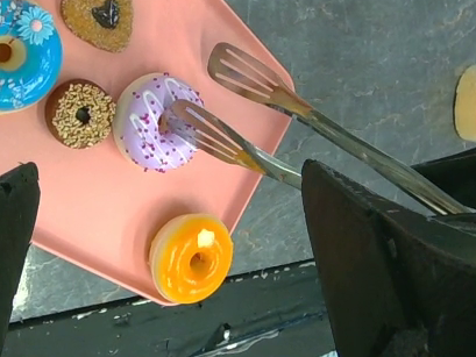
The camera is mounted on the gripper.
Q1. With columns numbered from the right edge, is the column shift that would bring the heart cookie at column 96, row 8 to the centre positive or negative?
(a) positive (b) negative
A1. (b)

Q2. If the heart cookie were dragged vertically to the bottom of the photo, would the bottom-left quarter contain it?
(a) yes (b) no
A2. (a)

